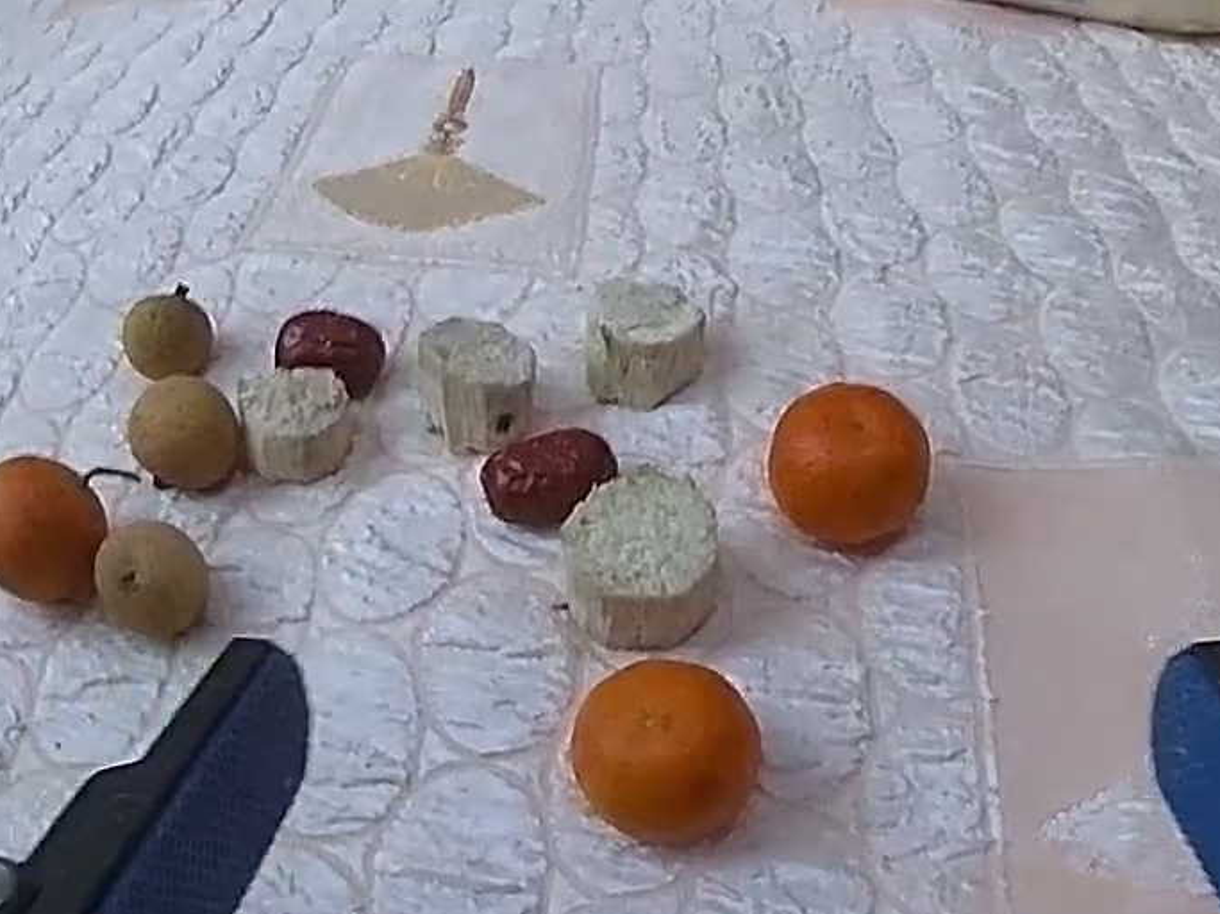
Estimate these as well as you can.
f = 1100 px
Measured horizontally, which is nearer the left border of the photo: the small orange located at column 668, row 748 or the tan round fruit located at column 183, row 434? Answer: the tan round fruit
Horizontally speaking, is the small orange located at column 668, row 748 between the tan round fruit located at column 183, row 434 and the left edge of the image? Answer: no
